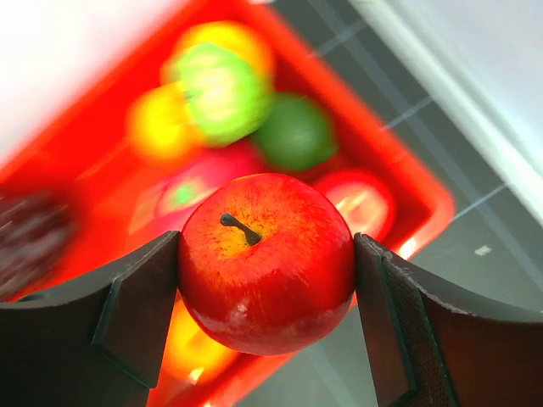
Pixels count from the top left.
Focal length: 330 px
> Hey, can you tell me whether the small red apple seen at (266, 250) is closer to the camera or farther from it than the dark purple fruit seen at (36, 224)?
Closer.
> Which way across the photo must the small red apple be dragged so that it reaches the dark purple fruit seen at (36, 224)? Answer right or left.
Left.
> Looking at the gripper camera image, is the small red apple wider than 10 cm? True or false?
False.
